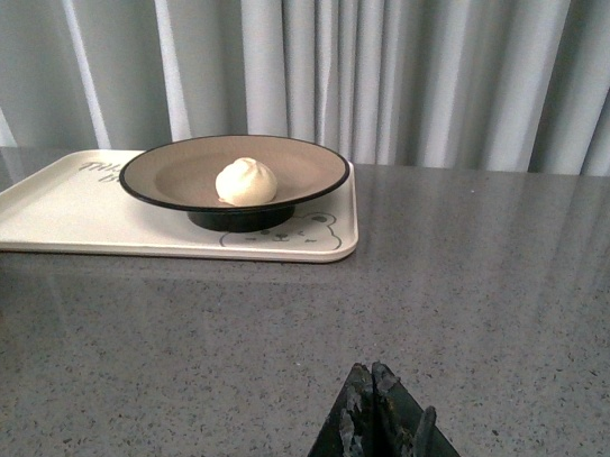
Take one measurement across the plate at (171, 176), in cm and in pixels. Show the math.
True span: about 20.4 cm
Edge pixels: (120, 183), (342, 183)
Span in pixels = 342 - 120 = 222 px
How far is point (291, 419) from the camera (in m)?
0.244
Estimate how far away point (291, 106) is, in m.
0.610
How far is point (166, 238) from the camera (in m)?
0.424
